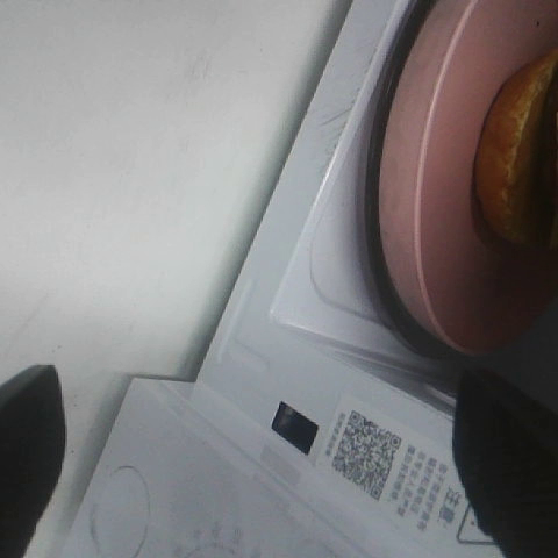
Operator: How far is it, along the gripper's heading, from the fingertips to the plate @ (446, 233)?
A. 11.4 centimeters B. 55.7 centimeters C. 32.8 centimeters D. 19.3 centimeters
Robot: D
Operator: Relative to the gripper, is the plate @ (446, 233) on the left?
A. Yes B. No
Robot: B
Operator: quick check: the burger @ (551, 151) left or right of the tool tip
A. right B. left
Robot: A
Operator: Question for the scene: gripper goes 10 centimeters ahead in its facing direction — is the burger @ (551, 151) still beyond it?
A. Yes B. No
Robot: A
